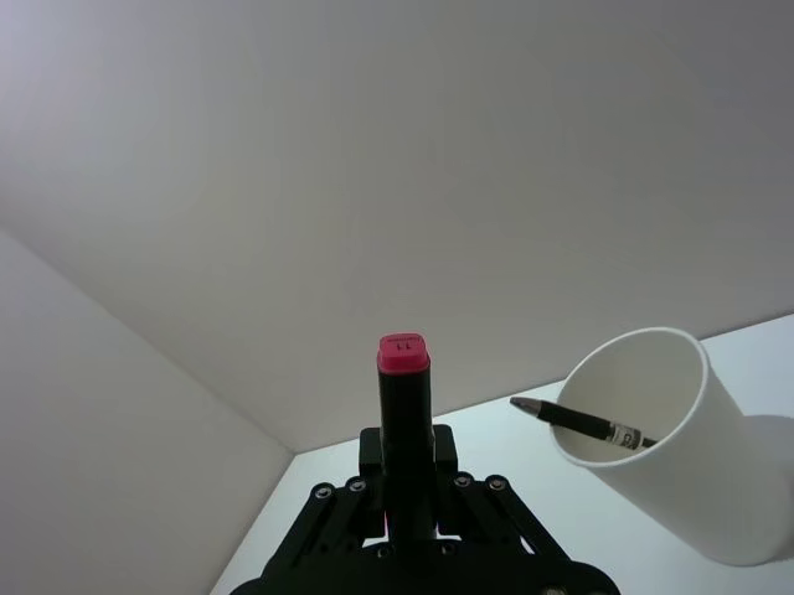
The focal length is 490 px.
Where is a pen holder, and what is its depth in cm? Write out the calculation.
Position in the image: (707, 482)
Opposite edges: (641, 510), (726, 390)
Size in the image = √((726 - 641)² + (510 - 390)²) = 147 px
Physical size ≈ 7.2 cm
Depth = focal length × physical size / size in the image = 490 × 7.2 / 147 = 24.0 cm
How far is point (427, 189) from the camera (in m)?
0.393
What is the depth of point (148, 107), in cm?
44.6
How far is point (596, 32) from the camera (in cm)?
27.3
